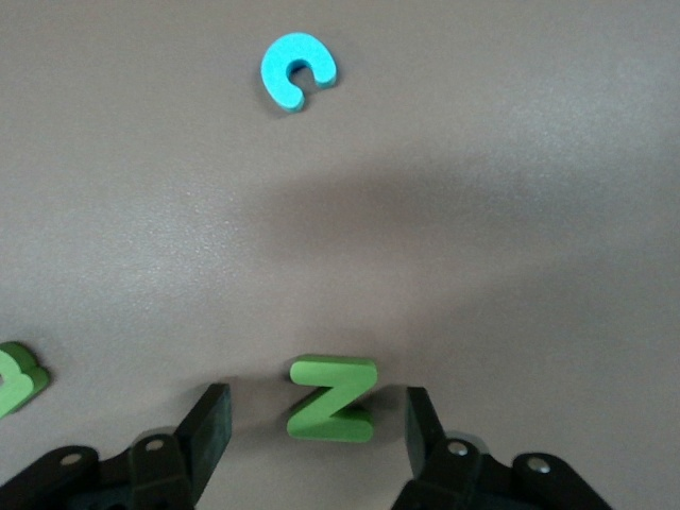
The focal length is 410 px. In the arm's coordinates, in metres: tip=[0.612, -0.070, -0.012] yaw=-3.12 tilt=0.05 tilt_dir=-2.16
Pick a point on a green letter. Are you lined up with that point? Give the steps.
Green letter: at (322, 419)
Where the gripper would land: (317, 415)
Offset right in the image ≈ 0.002 m
Offset up in the image ≈ 0.004 m
Image right, in the arm's axes = (cos(yaw), sin(yaw)) = (cos(-3.12), sin(-3.12)) = (-1.000, -0.022)
Image up, in the arm's axes = (-sin(yaw), cos(yaw)) = (0.022, -1.000)
Move = offset right × image right + offset up × image up = 0.002 × (-1.000, -0.022) + 0.004 × (0.022, -1.000) = (-0.002, -0.004) m
Target = tip + move = (0.612, -0.070) + (-0.002, -0.004) = (0.610, -0.074) m
Distance to move = √((-0.002)² + (-0.004)²) = 0.004 m
Lined up (within 0.02 m)? 0.004 < 0.02, so yes
